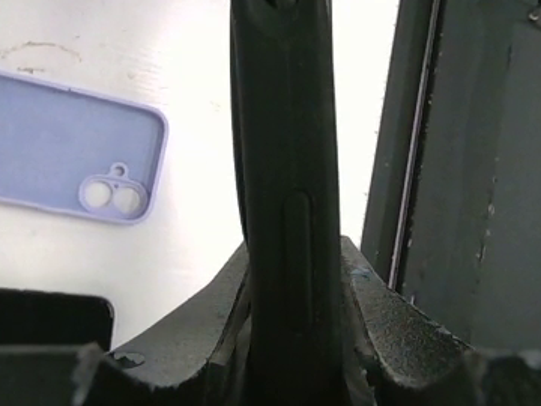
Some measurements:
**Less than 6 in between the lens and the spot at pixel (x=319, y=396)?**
yep

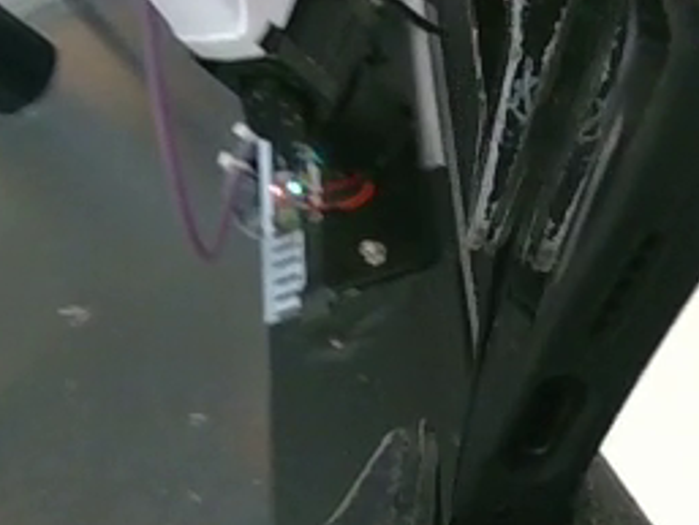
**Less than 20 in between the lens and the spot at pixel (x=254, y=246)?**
nope

